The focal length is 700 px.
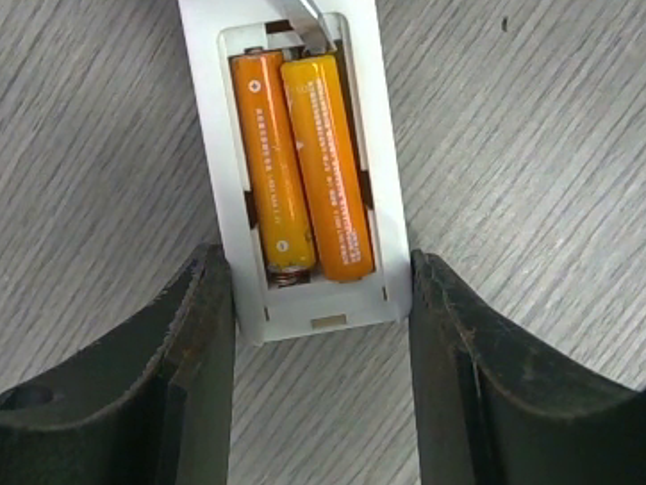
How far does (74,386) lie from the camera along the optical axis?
80 mm

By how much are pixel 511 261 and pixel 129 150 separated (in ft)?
0.286

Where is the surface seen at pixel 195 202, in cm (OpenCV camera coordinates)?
(-2.7, -0.9, 15.2)

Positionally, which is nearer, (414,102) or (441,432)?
(441,432)

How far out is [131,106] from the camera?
0.147 m

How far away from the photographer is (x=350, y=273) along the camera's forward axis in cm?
13.5

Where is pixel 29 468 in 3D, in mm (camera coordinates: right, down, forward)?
(-20, 15, 49)

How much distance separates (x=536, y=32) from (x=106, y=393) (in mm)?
113

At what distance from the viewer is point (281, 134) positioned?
5.06 inches

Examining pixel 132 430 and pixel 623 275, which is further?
pixel 623 275

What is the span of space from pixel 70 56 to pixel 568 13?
105 millimetres

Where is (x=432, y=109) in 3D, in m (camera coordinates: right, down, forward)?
(0.024, -0.029, 0.148)

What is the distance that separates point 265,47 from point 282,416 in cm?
8.5

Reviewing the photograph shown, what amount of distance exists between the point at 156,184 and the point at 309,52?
4.7 centimetres

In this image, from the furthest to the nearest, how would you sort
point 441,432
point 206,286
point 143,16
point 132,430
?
point 143,16
point 206,286
point 441,432
point 132,430

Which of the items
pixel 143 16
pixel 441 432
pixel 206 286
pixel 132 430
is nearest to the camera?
pixel 132 430

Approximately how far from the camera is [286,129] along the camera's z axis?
129 mm

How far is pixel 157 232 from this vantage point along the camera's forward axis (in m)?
0.154

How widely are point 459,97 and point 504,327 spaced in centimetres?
6.5

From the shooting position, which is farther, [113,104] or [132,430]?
[113,104]

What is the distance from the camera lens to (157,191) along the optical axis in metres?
0.152

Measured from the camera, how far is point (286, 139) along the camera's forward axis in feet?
0.423

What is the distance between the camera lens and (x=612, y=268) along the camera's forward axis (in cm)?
15.8
